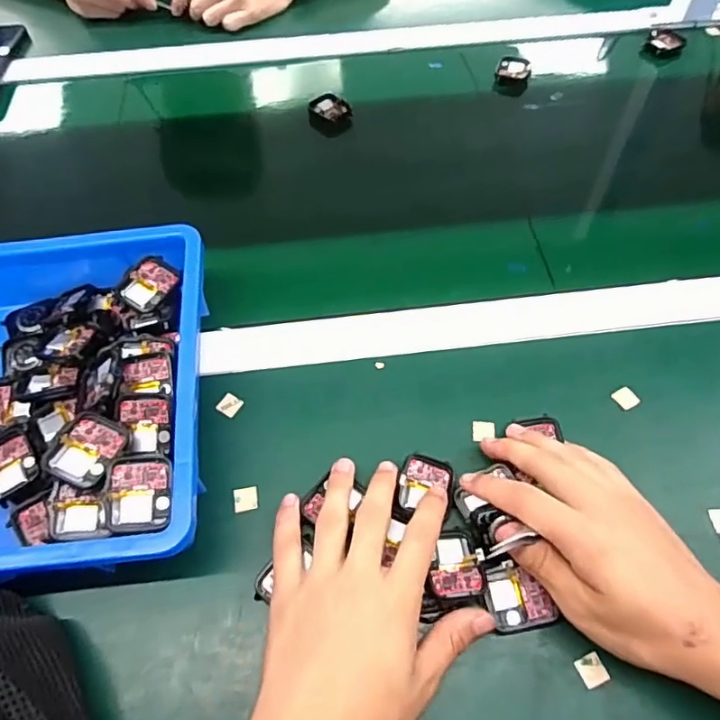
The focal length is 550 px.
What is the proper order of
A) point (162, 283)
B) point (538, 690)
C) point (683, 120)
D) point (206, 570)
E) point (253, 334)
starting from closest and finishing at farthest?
1. point (538, 690)
2. point (206, 570)
3. point (162, 283)
4. point (253, 334)
5. point (683, 120)

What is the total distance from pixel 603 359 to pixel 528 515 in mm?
167

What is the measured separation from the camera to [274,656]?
0.954 feet

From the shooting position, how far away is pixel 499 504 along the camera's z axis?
13.15 inches

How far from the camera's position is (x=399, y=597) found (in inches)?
11.94

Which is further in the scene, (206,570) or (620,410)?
(620,410)

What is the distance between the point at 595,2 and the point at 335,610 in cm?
89.1

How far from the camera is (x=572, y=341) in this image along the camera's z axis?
1.425 ft

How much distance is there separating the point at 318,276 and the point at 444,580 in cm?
31.7

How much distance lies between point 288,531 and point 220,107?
791 mm

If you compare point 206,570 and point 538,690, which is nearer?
point 538,690

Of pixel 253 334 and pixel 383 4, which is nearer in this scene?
pixel 253 334

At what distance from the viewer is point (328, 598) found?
11.90 inches

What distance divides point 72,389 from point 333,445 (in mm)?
189

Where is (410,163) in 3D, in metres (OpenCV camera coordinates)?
(0.066, -0.258, 0.719)

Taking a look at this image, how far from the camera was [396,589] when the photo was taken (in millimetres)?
305

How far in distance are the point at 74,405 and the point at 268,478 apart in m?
0.14

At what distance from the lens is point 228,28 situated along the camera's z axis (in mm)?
693

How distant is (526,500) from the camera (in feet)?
1.06

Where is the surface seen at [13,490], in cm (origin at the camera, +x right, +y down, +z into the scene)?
(-22.4, 8.4, 35.4)

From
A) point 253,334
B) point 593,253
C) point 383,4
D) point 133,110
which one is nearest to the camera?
point 253,334

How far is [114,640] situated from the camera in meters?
0.34

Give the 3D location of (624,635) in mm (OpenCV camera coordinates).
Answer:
(143, 149, 295)
